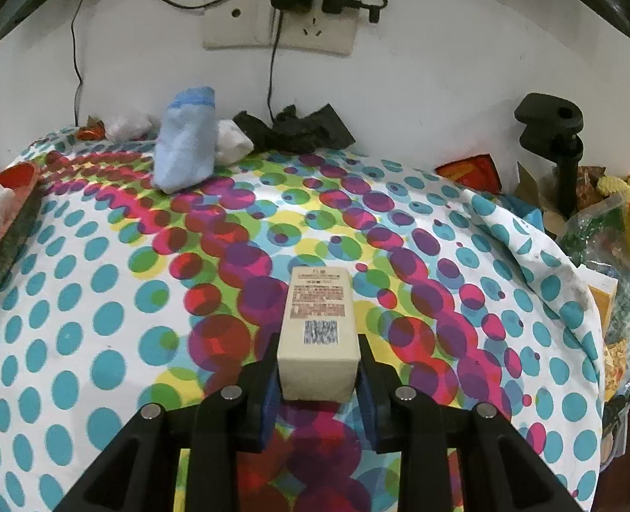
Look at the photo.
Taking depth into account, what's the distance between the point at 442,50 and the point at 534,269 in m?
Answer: 0.236
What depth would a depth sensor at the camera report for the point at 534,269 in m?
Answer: 0.174
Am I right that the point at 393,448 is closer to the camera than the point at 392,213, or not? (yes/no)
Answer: Yes
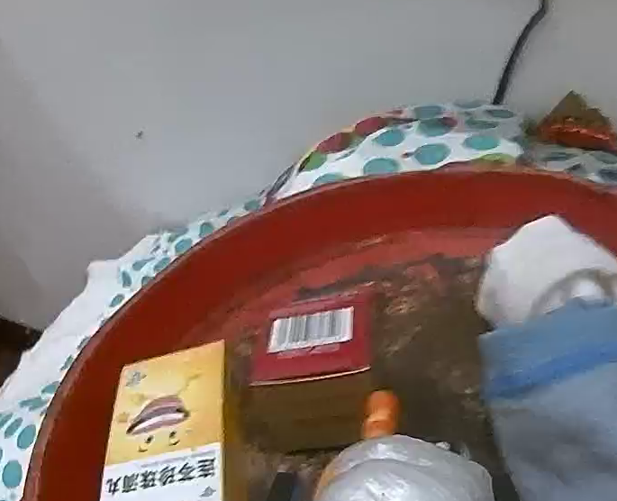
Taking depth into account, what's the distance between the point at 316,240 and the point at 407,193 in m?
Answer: 0.059
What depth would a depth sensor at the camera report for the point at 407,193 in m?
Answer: 0.320
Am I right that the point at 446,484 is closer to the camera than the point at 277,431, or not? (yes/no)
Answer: Yes
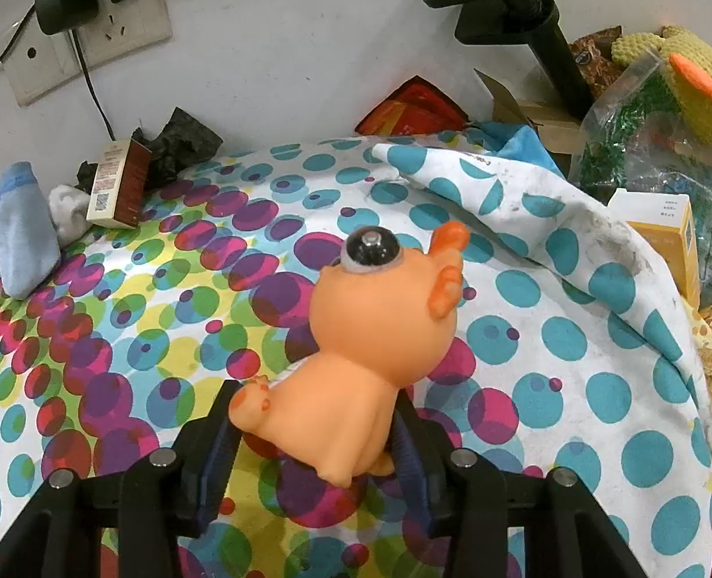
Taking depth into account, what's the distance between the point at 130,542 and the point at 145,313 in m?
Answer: 0.146
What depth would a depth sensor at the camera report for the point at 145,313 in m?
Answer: 0.164
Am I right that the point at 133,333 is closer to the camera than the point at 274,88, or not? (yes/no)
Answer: Yes
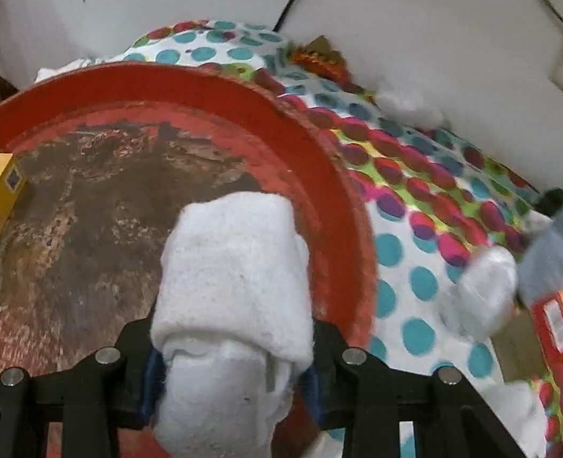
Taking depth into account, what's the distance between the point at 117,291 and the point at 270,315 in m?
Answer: 0.124
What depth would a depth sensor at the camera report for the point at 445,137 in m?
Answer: 0.300
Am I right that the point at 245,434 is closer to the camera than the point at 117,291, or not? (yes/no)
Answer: Yes
